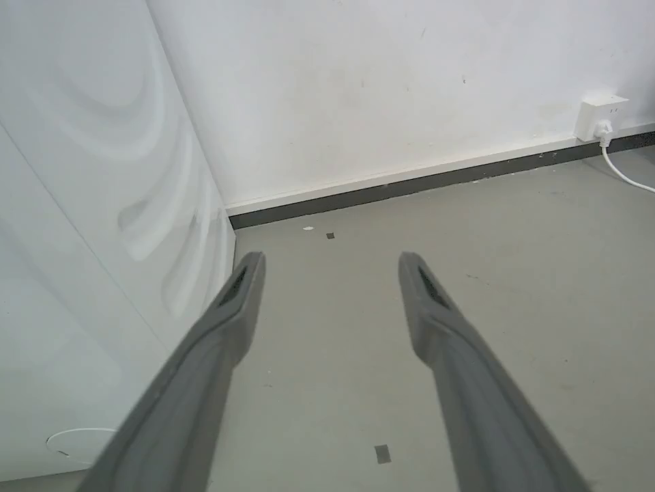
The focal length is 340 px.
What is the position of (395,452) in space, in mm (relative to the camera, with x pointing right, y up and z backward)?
(85, -261, -424)

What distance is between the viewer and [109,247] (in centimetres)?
30.0

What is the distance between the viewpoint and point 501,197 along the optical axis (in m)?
0.783

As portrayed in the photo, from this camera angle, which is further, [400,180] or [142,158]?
[400,180]

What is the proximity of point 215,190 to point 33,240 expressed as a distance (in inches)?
20.43

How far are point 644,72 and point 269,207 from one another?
3.028 feet

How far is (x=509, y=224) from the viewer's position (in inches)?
27.99

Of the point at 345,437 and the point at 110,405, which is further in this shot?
the point at 345,437

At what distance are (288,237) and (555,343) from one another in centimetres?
55.1

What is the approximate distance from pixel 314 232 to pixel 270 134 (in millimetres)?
239

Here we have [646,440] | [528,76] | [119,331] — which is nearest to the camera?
[119,331]

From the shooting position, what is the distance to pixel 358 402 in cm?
47.8

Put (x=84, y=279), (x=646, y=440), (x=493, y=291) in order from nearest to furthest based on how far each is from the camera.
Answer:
1. (x=84, y=279)
2. (x=646, y=440)
3. (x=493, y=291)

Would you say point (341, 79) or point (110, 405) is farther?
point (341, 79)

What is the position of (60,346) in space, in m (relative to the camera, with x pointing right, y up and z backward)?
(-0.219, -0.082, -0.266)

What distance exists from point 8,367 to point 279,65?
598 millimetres

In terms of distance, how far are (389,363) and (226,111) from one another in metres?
0.561

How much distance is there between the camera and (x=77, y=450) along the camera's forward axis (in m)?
0.389

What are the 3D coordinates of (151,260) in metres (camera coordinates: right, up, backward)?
(-0.199, -0.016, -0.375)

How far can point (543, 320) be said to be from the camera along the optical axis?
532 millimetres

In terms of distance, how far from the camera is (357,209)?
83.3 centimetres

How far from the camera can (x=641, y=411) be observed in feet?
1.339

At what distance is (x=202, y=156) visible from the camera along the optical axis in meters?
0.678
